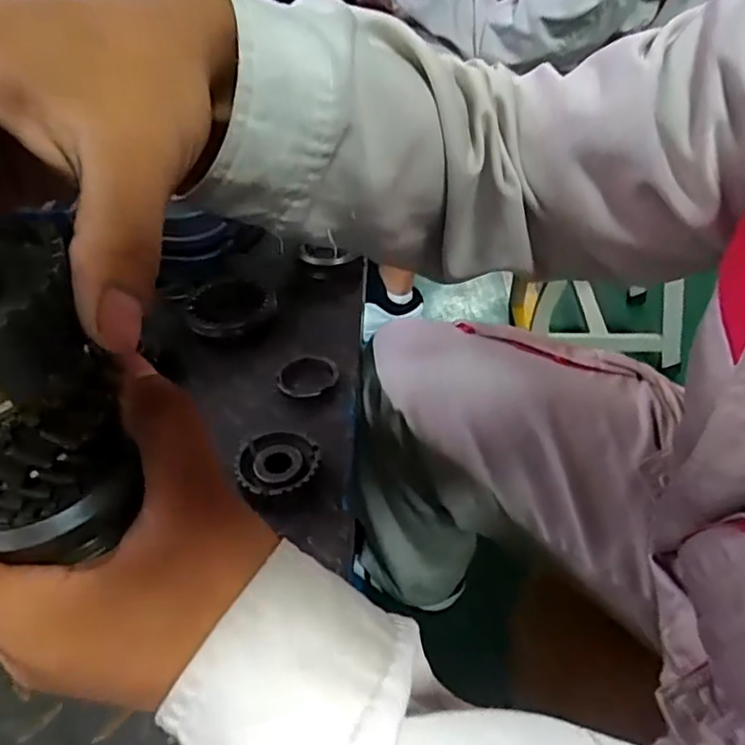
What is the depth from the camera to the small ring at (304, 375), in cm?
49.8
